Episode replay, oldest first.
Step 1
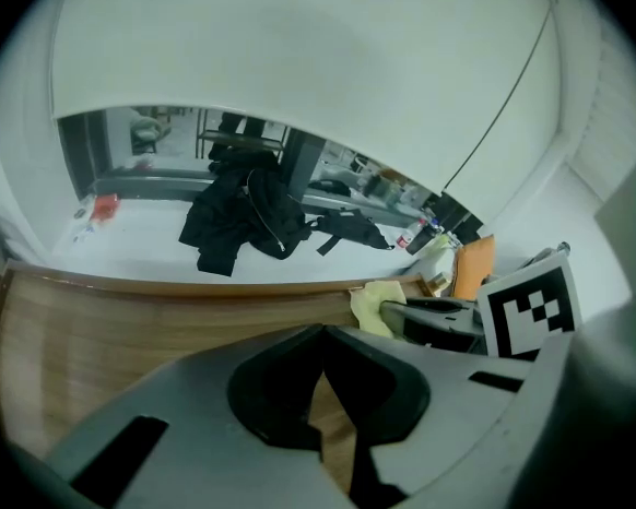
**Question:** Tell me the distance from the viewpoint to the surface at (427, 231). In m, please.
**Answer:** 0.829 meters

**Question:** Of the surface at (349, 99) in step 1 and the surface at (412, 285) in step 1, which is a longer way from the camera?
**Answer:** The surface at (349, 99) in step 1

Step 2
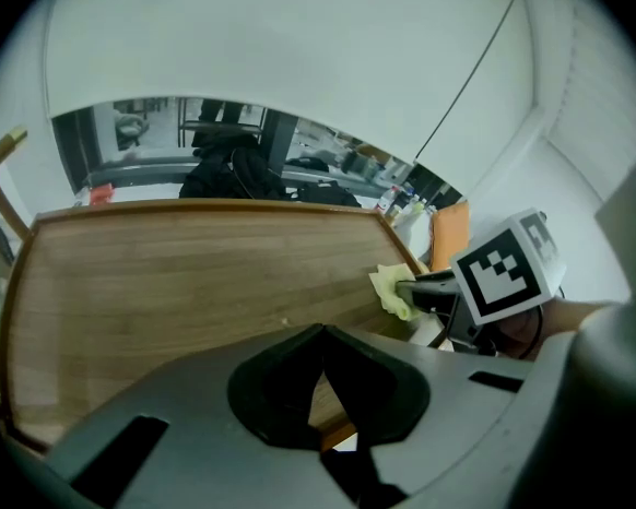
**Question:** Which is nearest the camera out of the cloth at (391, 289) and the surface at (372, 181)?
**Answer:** The cloth at (391, 289)

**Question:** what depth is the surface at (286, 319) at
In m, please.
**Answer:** 0.166 meters

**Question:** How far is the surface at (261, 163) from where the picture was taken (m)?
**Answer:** 0.575 meters

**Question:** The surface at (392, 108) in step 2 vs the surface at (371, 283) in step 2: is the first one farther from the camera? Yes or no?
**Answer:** Yes

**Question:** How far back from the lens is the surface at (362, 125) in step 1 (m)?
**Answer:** 0.426 meters

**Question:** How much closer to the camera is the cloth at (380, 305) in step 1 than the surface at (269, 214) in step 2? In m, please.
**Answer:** 0.039 meters

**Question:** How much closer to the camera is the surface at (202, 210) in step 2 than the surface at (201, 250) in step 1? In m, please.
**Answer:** 0.239 meters

